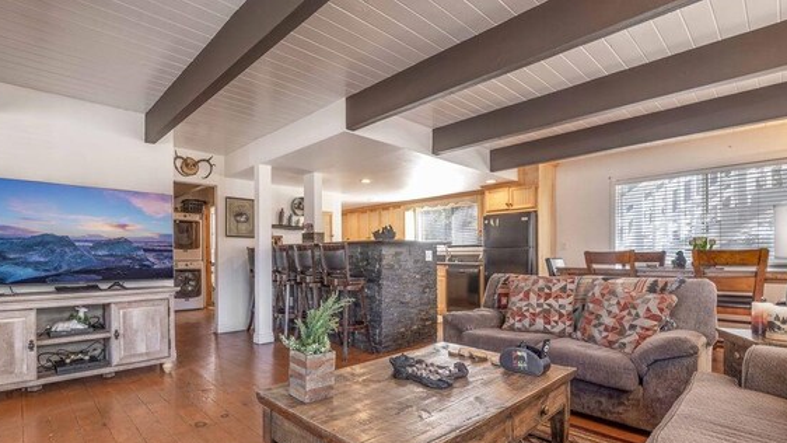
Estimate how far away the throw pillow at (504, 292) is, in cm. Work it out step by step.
Endpoints: (506, 275), (501, 310)
Real size ≈ 30.1 cm
Size in pixels = √((506 - 501)² + (310 - 275)²) = 35 px
Focal length ≈ 390 px
Depth = focal length × real size / size in pixels = 390 × 30.1 / 35 = 335.4 cm
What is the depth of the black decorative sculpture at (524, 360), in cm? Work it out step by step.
Endpoints: (499, 358), (550, 358)
Real size ≈ 23.3 cm
Size in pixels = 550 - 499 = 51 px
Depth = focal length × real size / size in pixels = 390 × 23.3 / 51 = 178.2 cm
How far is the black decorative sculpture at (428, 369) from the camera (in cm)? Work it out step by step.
Endpoints: (390, 364), (468, 375)
Real size ≈ 34.8 cm
Size in pixels = √((468 - 390)² + (375 - 364)²) = 79 px
Depth = focal length × real size / size in pixels = 390 × 34.8 / 79 = 171.8 cm
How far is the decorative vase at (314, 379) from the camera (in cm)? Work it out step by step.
Endpoints: (311, 353), (311, 402)
Real size ≈ 18.2 cm
Size in pixels = 402 - 353 = 49 px
Depth = focal length × real size / size in pixels = 390 × 18.2 / 49 = 144.9 cm
